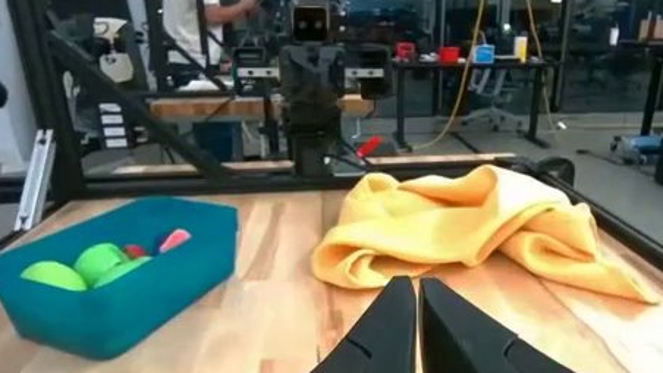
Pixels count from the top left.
### Between the spot at pixel column 572, row 191 and the spot at pixel column 16, row 112, which is at greater depth?
the spot at pixel column 16, row 112

### In three-dimensional space, how far apart are the spot at pixel column 176, row 66 and the spot at pixel column 572, row 191? (in meters) A rough figure will do.
roughly 2.2 metres

### Between the spot at pixel column 6, row 127 and the spot at pixel column 176, row 66, which is at greater depth?
the spot at pixel column 6, row 127

### Can you measure the spot at pixel column 544, row 90 to the spot at pixel column 544, row 69? (in meters) A rough figure will do.
roughly 0.5 metres

